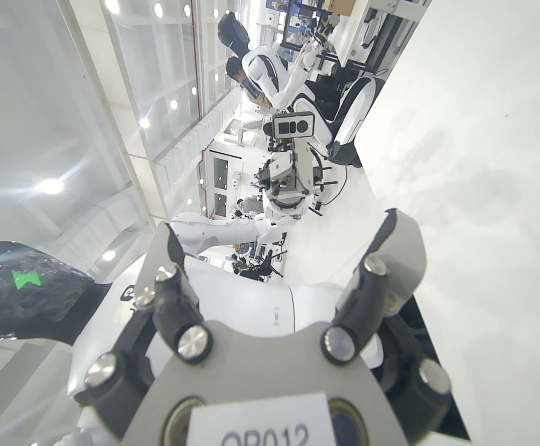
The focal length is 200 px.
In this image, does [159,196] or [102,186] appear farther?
[159,196]

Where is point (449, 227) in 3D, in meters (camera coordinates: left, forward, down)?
(-0.216, 0.232, 0.016)

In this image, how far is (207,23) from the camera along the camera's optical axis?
4702 mm

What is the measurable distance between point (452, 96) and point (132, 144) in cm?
467.7

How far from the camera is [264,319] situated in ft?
1.348

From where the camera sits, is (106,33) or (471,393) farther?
(106,33)

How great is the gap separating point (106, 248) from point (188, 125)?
3755 millimetres

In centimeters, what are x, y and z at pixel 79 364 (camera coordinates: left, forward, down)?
(34.9, 33.5, 27.1)

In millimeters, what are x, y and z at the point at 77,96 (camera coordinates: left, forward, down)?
(2954, 2812, -1781)

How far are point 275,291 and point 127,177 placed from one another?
16.459 ft

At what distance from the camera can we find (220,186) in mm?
6055

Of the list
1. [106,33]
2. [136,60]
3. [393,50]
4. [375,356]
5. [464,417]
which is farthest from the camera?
[136,60]

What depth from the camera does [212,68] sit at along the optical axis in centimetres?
535.9

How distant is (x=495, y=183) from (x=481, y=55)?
0.178m

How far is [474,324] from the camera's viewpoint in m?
0.185

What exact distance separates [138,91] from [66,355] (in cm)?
487.7

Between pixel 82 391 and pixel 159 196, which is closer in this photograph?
pixel 82 391

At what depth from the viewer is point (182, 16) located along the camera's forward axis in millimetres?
4153

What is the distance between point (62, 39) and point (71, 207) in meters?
2.424

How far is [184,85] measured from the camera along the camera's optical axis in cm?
479.6

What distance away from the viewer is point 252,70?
139.6 centimetres

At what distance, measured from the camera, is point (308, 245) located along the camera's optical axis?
317.4 centimetres

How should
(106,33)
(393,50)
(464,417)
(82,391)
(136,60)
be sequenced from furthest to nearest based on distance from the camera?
(136,60), (106,33), (393,50), (82,391), (464,417)
